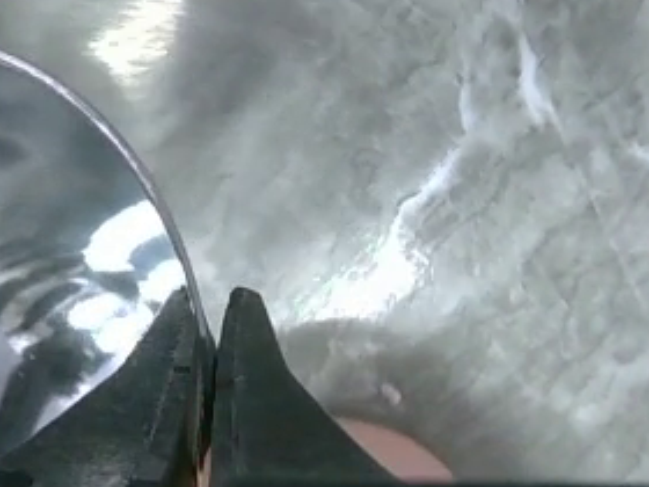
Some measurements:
The spot at (323,96) appears at a camera distance of 220 mm.
From the lens, the spot at (497,75) is about 215 mm away.
The range from the camera to the spot at (283,246) is 237 mm.
The Euclidean distance from the spot at (283,246) to the spot at (594,230) measures 77 mm.
The distance between the lens and the spot at (163,119) is 225 mm.
Between the spot at (497,75) and the spot at (392,35), the distance is 26 mm.
The depth of the spot at (594,230) is 230 mm.
The spot at (163,119) and the spot at (323,96) sit about 41 mm from each other.
